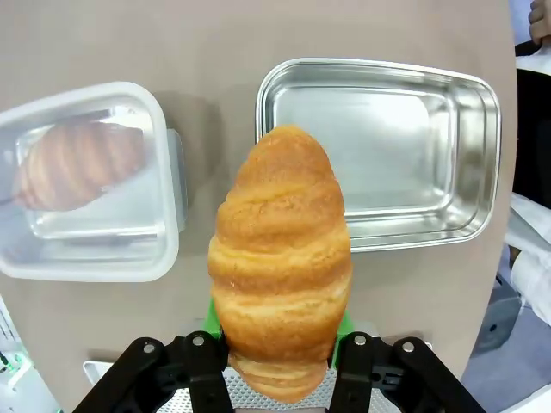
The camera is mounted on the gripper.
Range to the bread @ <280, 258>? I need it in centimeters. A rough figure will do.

10 centimeters

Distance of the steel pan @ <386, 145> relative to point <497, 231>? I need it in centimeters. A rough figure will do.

17 centimeters

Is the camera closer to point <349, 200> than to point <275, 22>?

no

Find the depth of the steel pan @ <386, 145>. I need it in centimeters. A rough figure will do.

24 centimeters

